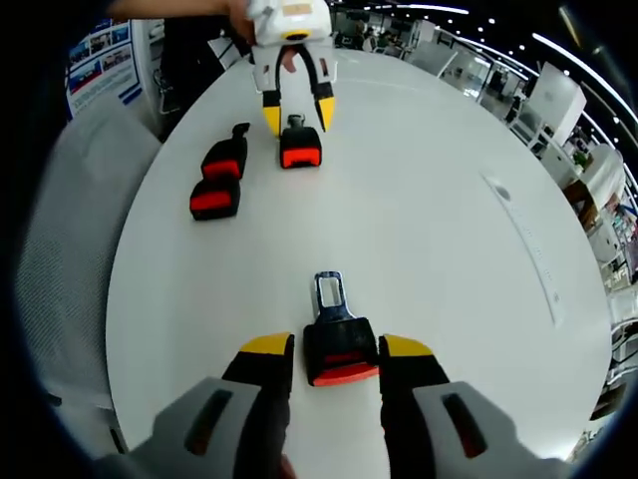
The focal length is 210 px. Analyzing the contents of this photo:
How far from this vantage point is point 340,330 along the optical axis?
12.8 centimetres

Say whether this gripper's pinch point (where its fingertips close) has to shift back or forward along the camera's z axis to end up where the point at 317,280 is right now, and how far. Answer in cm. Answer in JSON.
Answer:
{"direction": "forward", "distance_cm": 4.5}

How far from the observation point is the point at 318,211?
8.41 inches

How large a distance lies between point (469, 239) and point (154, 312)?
0.348 metres

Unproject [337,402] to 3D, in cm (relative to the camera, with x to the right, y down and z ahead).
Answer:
(0.8, 11.8, 12.5)

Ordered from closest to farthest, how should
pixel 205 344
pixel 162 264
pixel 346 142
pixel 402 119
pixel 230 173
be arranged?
pixel 205 344
pixel 162 264
pixel 230 173
pixel 346 142
pixel 402 119

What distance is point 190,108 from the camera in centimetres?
37.1

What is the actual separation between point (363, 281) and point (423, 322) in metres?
0.066

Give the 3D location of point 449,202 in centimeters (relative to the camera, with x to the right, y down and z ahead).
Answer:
(16.1, -5.5, 24.0)

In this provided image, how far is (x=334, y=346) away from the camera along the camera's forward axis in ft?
0.399

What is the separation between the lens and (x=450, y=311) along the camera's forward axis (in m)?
0.166

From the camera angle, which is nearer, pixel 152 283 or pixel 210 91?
pixel 152 283

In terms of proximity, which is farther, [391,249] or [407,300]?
[391,249]

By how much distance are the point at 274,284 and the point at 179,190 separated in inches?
7.39

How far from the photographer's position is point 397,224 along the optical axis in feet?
0.699

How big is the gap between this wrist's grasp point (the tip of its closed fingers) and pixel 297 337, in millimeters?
37

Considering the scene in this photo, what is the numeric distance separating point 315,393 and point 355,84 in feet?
2.187

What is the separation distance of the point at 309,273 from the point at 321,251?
2.4 cm

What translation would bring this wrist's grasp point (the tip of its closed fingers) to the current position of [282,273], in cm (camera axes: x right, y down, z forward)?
(-4.1, -3.6, 5.1)

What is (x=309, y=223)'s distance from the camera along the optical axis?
205 millimetres

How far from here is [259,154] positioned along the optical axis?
26.0 cm

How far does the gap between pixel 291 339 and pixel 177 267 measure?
0.145 m

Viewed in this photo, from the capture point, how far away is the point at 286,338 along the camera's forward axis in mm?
98

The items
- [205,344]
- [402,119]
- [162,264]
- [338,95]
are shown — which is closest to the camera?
[205,344]

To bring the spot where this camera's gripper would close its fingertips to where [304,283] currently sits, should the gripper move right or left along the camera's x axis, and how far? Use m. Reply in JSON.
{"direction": "left", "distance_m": 0.022}

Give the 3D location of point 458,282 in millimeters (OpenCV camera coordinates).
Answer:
(134, 40, 182)

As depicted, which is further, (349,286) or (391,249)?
(391,249)
